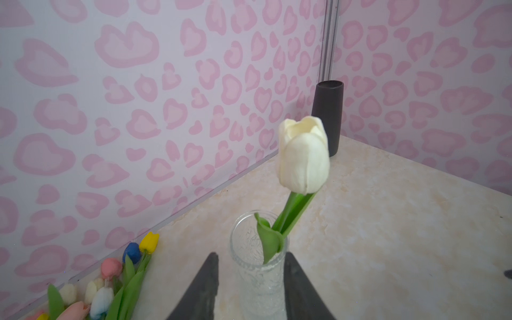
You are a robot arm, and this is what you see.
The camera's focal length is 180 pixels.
Where should a robot be, right or left of the leaf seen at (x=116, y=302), to push it away from the side edge of the picture it's nearest?
(A) left (B) right

A

Compared with the right side of the image, does the left side show more or less of the leaf?
(A) less (B) more

B

